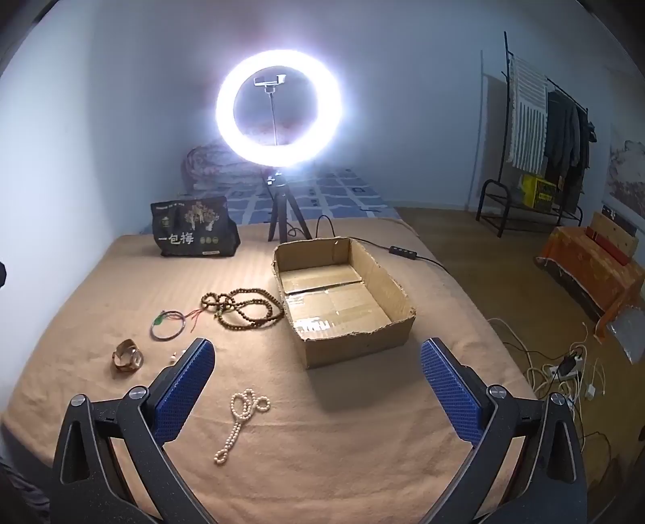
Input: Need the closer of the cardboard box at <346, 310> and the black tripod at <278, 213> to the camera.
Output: cardboard box
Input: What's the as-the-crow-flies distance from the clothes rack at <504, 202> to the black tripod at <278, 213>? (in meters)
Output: 1.764
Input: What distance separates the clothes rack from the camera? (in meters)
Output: 1.421
